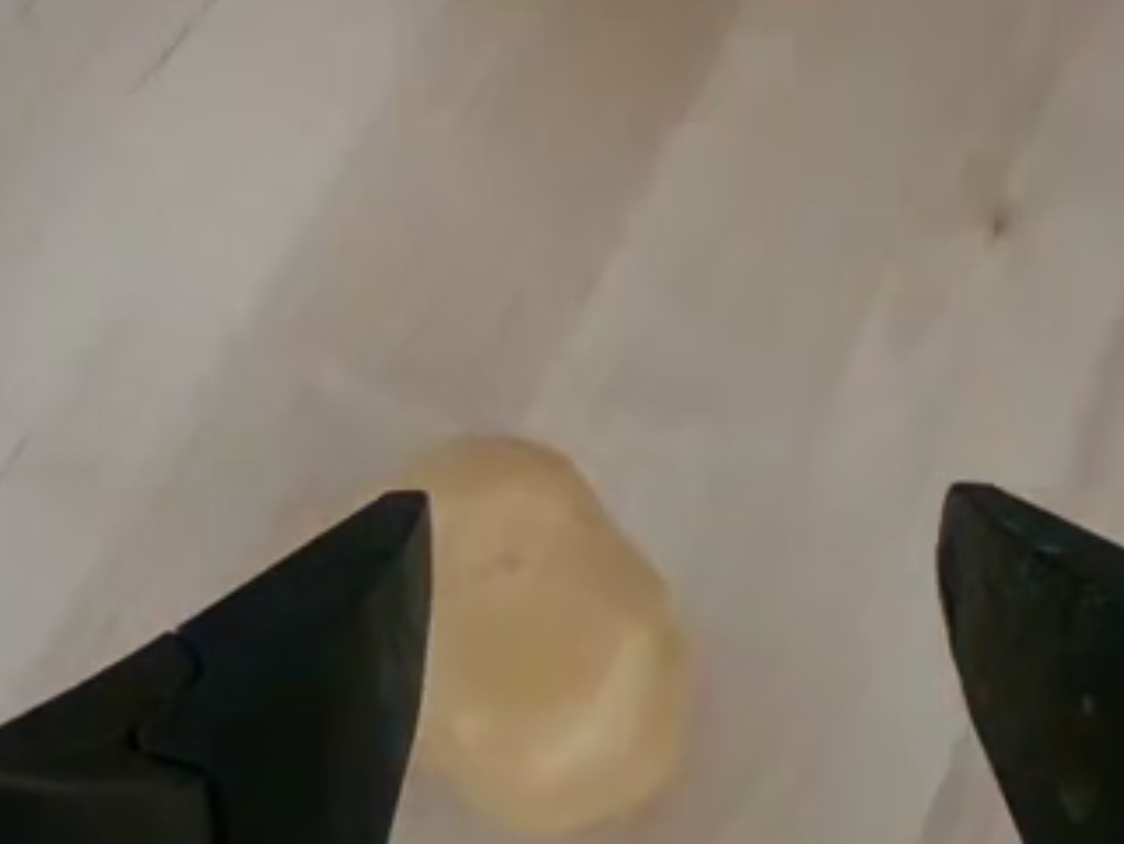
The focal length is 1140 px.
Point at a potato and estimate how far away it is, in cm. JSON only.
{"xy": [544, 632], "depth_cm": 15.1}
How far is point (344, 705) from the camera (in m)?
0.079
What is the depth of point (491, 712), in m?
0.152
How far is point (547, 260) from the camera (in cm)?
19.9
